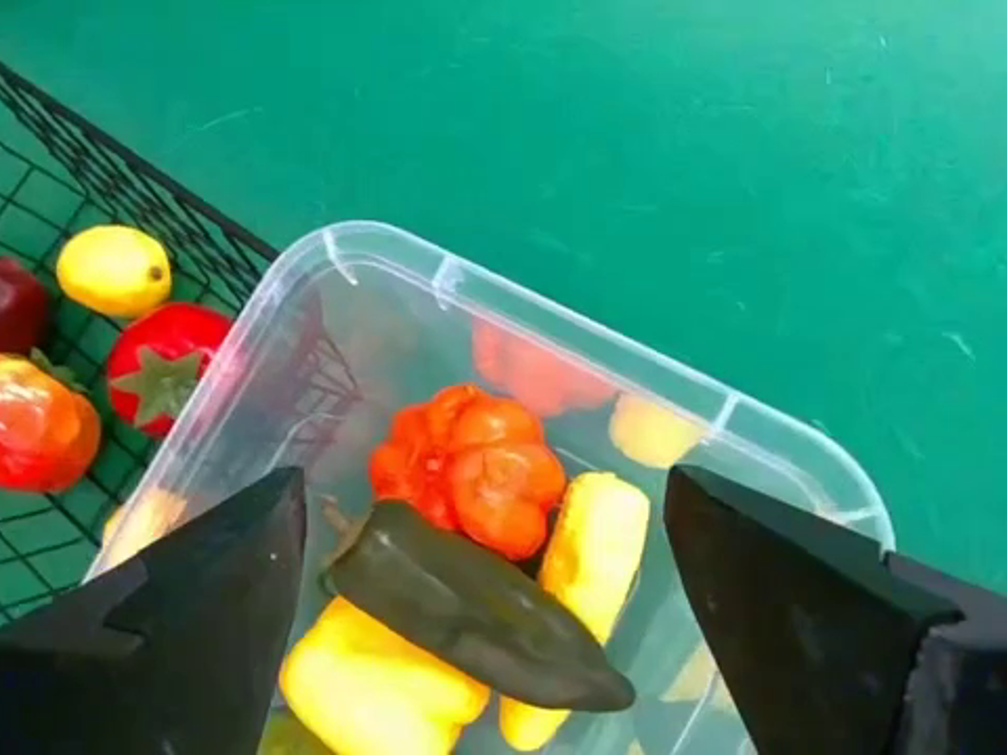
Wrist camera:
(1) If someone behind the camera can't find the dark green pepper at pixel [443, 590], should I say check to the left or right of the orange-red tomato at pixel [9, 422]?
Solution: right
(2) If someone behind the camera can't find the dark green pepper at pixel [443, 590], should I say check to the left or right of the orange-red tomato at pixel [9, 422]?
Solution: right
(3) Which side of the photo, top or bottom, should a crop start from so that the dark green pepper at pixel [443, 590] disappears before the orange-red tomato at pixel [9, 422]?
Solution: bottom
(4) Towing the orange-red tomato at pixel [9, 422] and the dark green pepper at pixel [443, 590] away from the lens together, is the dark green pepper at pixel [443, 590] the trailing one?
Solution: yes
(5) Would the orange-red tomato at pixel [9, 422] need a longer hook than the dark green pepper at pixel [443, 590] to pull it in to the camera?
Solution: yes
